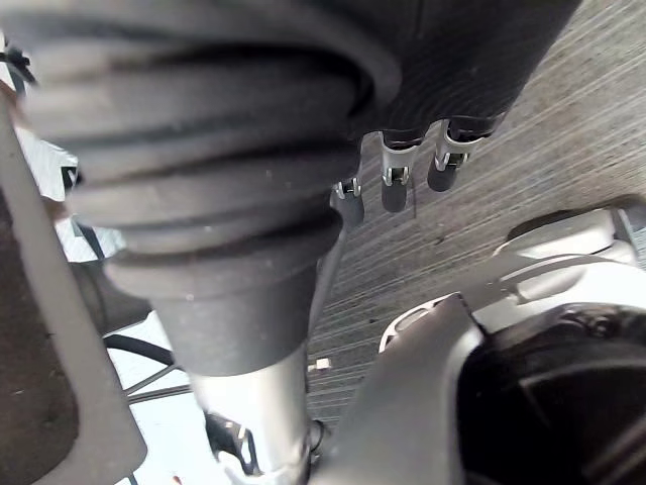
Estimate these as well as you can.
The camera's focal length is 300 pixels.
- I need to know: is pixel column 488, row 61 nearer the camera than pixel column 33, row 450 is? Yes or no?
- yes
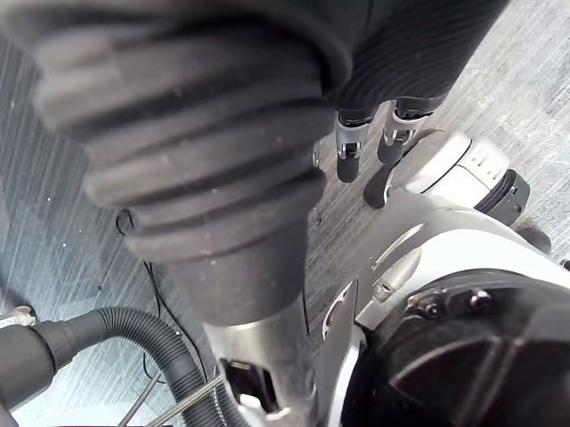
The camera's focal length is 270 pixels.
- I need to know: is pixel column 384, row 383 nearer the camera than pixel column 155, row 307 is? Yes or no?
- yes
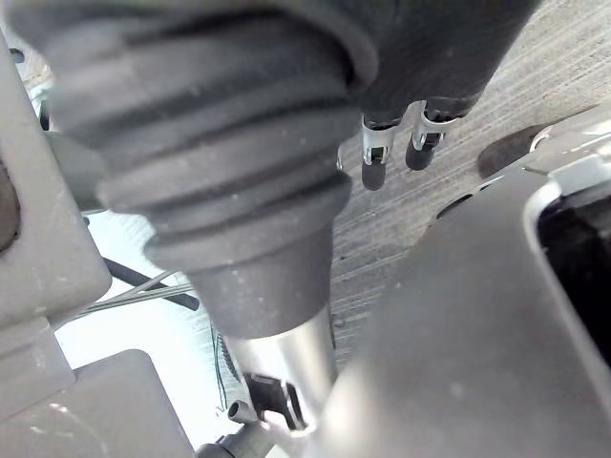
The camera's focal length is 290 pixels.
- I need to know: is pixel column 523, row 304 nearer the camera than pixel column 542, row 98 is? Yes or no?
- yes
